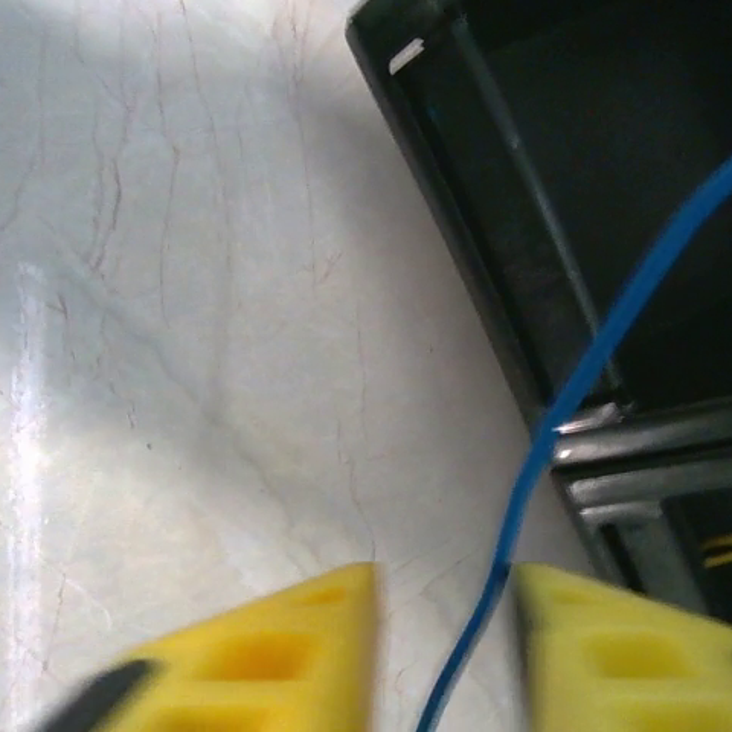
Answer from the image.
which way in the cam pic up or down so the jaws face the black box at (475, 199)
up
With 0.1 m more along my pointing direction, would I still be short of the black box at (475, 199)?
no
